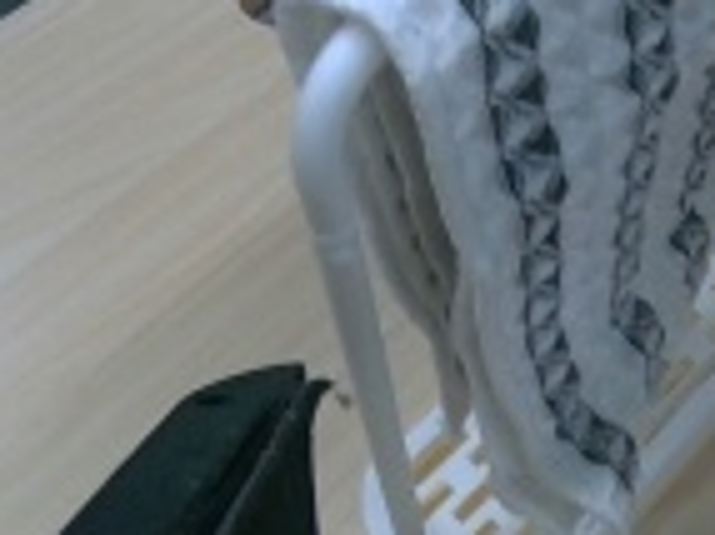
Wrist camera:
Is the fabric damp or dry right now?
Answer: Can't tell that from the photo.
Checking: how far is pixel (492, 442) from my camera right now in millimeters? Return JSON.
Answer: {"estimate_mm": 205}
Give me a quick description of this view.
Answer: A blurry close-up of a white cloth with dark geometric stripes draped on a white rack, with a black object at the lower left and a pale wood-grain surface behind.
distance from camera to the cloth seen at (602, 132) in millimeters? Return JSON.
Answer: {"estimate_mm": 186}
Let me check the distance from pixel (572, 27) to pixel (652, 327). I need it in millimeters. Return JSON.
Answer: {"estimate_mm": 104}
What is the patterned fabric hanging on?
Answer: It's draped over a white rack with rounded bars.
